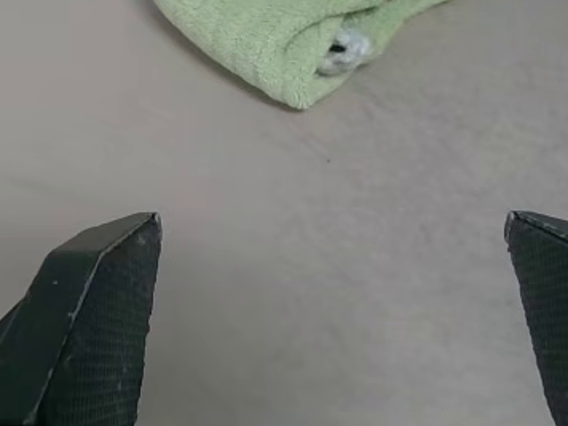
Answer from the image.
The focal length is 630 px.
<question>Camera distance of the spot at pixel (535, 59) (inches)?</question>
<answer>That's 11.3 inches.</answer>
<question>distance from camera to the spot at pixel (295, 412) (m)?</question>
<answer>0.181 meters, roughly.</answer>
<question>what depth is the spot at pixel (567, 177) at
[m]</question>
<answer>The camera is 0.245 meters from the spot at pixel (567, 177).</answer>
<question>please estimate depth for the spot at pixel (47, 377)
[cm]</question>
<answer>Looks like 6.1 centimeters.</answer>
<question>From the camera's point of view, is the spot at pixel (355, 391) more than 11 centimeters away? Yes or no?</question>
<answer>yes</answer>
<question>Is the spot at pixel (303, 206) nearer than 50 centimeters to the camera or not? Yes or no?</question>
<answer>yes</answer>
